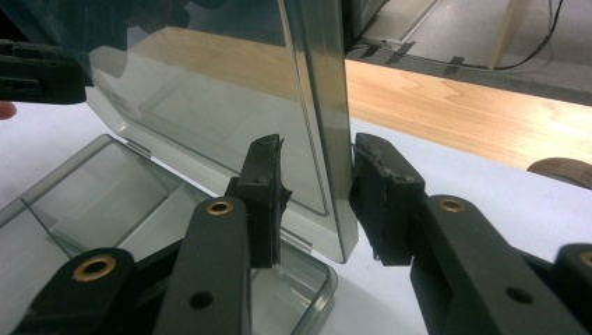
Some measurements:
Input: How far does point (245,198) lie from the point of view of this shot?
Output: 7.5 centimeters
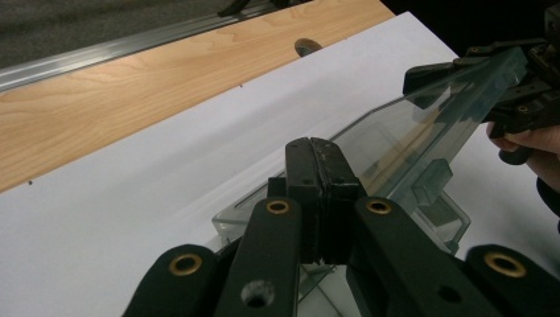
Input: How far does point (316,155) lie from the point of view of this shot?
Output: 10.1 centimeters
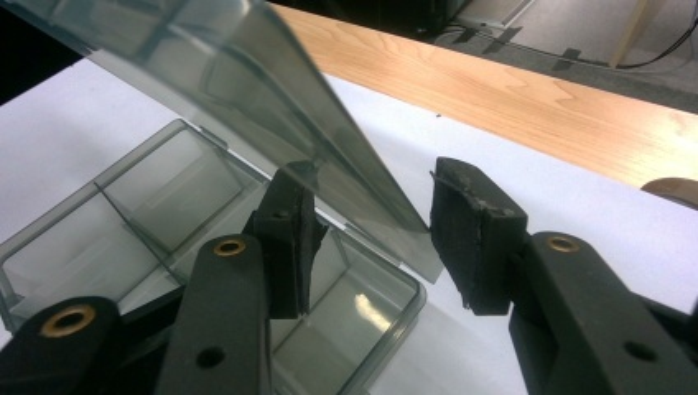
Input: How far does point (379,127) lie from the point of view of this shot?
Output: 25.8 centimeters
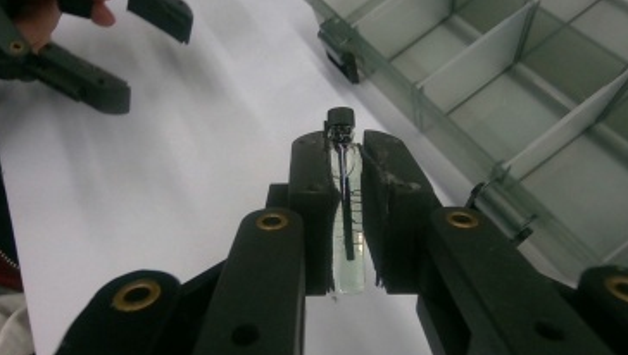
Input: How far does point (235,71) lie from the point of view of this shot?
Output: 24.8 centimeters
